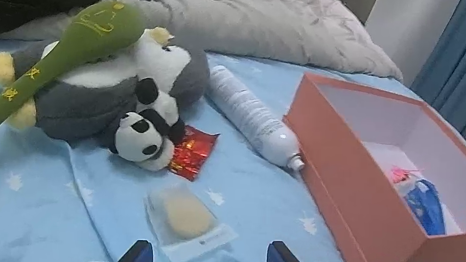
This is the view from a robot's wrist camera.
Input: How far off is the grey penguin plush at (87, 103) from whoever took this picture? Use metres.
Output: About 0.41 metres
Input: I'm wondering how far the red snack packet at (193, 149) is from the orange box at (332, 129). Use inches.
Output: About 8 inches
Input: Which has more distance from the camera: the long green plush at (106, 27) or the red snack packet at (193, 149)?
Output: The red snack packet
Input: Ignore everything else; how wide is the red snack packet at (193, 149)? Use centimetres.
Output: About 4 centimetres
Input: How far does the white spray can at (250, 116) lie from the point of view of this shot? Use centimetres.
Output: About 55 centimetres
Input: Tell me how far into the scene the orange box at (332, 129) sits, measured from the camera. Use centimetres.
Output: About 48 centimetres
